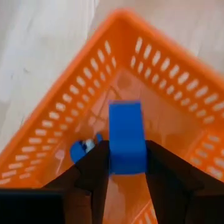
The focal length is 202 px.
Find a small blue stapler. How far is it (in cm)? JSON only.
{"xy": [127, 137], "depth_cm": 9.3}
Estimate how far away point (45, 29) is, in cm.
17.7
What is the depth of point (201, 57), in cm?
16.5
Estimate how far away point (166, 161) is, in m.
0.078
